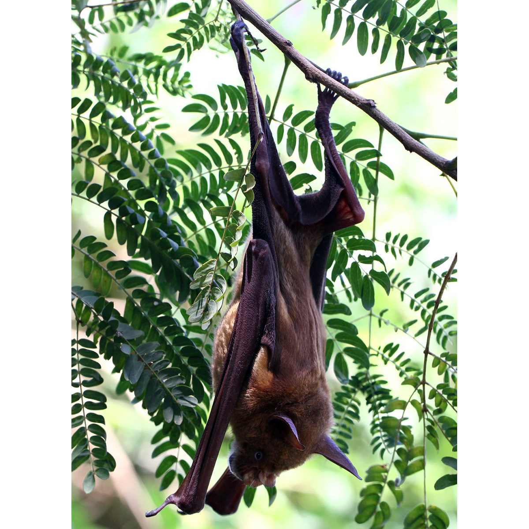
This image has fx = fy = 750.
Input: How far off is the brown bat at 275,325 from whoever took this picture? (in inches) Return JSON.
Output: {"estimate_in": 9.3}
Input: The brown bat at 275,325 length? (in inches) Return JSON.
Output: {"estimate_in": 5.7}
